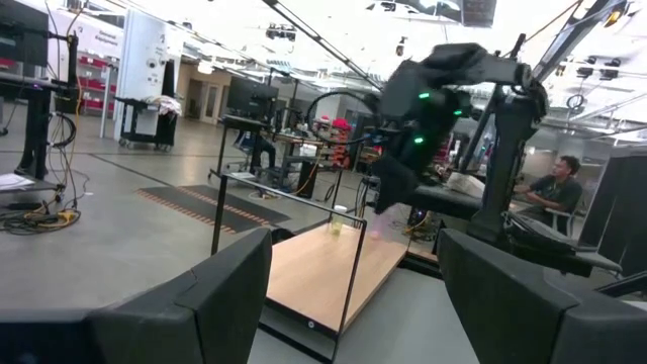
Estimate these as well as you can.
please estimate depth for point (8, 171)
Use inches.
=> approx. 96.3 in
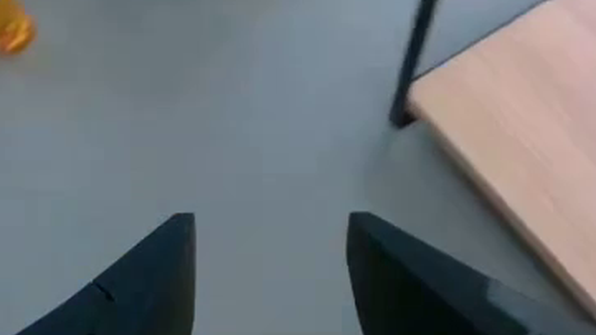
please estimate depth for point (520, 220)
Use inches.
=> approx. 12.3 in
